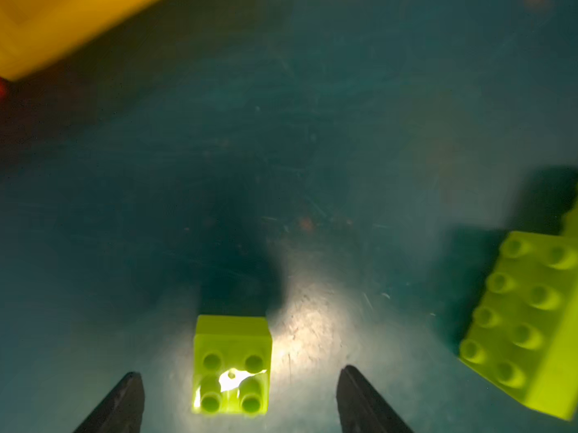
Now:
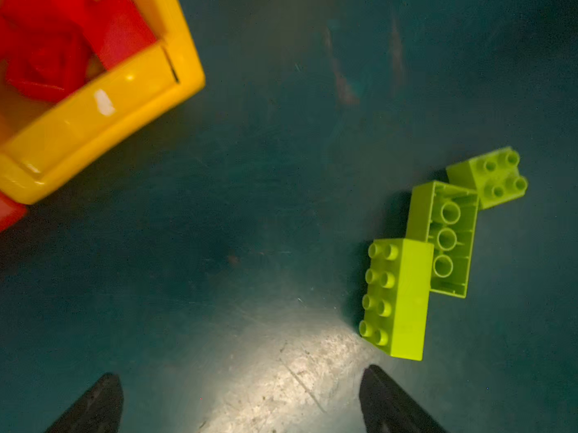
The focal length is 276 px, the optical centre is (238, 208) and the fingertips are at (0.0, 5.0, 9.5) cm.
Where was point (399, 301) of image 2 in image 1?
[563, 334]
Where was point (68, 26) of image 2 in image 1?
out of view
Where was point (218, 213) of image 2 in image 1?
[296, 152]
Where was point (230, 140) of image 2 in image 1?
[334, 38]
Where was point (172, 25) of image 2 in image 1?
out of view
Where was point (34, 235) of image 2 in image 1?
[21, 138]
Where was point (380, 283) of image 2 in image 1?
[525, 298]
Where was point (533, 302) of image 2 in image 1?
out of view
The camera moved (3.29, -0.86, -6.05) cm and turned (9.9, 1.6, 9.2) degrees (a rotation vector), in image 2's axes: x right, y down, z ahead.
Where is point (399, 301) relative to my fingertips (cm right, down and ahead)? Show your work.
In image 1: (563, 334)
Lens distortion: small
With the camera's turn undone = (563, 334) rotated by (-9.9, -1.6, -9.2) degrees = (591, 333)
Disparity in x = 591 − 399 = 192 px
Pixels from centre = 591 − 238 = 353 px
Depth = (focal length × move right − pixels from centre × move ahead) / disparity = (276 × 3.29 − 353 × (-6.05)) / 192 = (908.04 − (-2135.65)) / 192 = 3043.69 / 192 = 15.9 cm
Right of the camera ≈ 9.3 cm
Down from the camera ≈ 5.0 cm
Offset = (right, down, depth) − fingertips = (9.3, 5.0, 15.9) − (0.0, 5.0, 9.5) = (9.3, 0.0, 6.4) cm
Between the fingers? no
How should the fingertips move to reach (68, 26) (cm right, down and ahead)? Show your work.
In image 1: out of view, so can't triangulate
Depth ≈ 15.1 cm
Right of the camera ≈ -9.3 cm
Down from the camera ≈ -9.4 cm
Offset = (right, down, depth) − fingertips = (-9.3, -9.4, 15.1) − (0.0, 5.0, 9.5) = (-9.3, -14.4, 5.6) cm
Between the fingers? no
